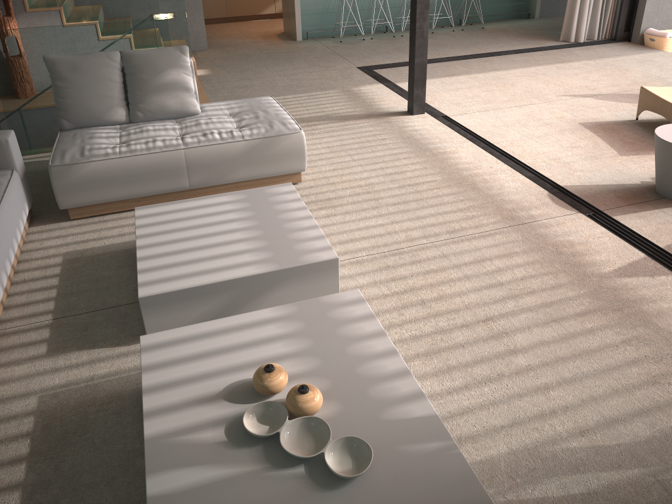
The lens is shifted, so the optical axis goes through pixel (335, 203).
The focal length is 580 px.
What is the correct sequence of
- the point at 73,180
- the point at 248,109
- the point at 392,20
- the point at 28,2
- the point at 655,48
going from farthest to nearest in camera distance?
the point at 392,20
the point at 655,48
the point at 28,2
the point at 248,109
the point at 73,180

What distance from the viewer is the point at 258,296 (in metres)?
2.65

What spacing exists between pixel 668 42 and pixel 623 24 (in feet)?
2.18

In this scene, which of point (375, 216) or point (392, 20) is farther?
point (392, 20)

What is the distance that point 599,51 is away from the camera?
7.41 m

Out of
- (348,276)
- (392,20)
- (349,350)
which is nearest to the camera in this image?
(349,350)

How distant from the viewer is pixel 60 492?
75.7 inches

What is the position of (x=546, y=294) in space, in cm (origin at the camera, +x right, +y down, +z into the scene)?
(102, 44, 281)

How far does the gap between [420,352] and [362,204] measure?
142 cm

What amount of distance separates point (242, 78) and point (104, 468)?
5209 mm

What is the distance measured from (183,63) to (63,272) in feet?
5.65

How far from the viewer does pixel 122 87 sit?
4.05 m

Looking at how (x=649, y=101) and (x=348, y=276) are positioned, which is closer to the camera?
(x=348, y=276)

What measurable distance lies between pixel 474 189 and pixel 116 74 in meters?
2.57

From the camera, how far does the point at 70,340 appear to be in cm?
261

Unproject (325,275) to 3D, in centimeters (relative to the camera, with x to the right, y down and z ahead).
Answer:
(-5, 34, 272)

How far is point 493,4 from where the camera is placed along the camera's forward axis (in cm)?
937

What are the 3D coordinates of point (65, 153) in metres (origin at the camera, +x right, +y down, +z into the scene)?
(-1.65, -0.30, 3.55)

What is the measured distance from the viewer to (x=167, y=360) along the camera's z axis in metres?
2.11

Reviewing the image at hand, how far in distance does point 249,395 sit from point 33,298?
157cm

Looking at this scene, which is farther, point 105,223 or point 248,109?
point 248,109

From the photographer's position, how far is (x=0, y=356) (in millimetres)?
2532

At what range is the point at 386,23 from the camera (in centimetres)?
894
